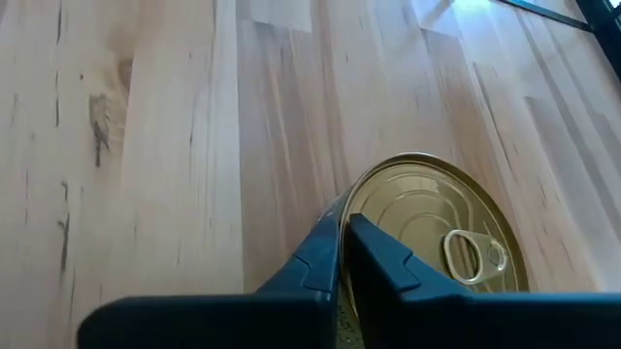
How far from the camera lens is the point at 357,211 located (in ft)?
0.35

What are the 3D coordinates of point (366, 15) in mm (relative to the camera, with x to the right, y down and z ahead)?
(27, -91, 177)

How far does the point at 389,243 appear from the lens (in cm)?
8.2

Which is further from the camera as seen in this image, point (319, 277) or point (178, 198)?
point (178, 198)

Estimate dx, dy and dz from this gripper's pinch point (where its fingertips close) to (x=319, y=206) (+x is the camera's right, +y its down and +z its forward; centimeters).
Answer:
(-1.0, -0.6, 2.0)

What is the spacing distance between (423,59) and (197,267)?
0.16 metres

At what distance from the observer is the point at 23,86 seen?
10.0 centimetres

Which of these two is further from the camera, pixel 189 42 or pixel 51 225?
pixel 189 42

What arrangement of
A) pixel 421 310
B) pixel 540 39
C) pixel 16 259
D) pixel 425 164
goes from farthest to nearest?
pixel 540 39 → pixel 425 164 → pixel 16 259 → pixel 421 310

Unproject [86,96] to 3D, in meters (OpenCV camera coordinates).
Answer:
(-0.078, -0.027, 0.106)

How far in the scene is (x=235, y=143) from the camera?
4.82 inches

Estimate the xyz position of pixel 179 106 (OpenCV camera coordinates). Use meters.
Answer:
(-0.052, -0.026, 0.118)

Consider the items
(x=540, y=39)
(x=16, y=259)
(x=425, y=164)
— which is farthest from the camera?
(x=540, y=39)

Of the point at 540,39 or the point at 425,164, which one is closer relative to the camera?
the point at 425,164

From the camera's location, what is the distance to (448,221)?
4.60 inches

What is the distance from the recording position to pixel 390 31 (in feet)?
0.59

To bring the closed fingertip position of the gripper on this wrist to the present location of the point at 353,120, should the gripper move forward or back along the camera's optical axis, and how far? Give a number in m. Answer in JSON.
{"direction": "forward", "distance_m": 0.041}

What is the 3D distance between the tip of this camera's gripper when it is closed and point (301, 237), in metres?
0.02

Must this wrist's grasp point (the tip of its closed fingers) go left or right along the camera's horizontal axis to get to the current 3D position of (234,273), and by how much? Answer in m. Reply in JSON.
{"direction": "left", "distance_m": 0.039}

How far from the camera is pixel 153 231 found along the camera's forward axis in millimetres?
102

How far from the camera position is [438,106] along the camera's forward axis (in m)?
0.18

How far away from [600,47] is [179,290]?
1.316 feet

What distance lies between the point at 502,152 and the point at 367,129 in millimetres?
94

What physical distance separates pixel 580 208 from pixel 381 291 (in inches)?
8.15

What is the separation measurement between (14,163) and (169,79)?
54 mm

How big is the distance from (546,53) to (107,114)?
302 mm

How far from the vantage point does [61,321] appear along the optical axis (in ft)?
0.28
